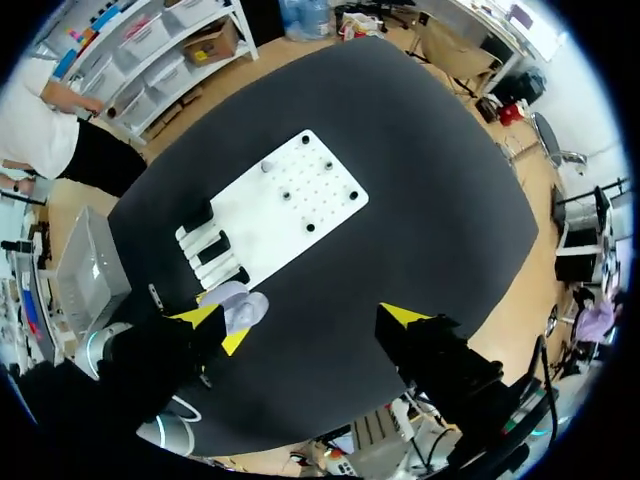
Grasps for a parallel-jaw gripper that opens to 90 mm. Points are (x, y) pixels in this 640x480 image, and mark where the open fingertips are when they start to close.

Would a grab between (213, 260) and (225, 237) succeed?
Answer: No

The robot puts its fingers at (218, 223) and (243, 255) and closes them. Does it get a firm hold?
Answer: Yes

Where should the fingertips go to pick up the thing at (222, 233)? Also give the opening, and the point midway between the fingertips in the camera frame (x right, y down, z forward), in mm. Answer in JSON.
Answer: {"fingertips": [[212, 238], [225, 260]], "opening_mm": 42, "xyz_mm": [-137, 25, 308]}

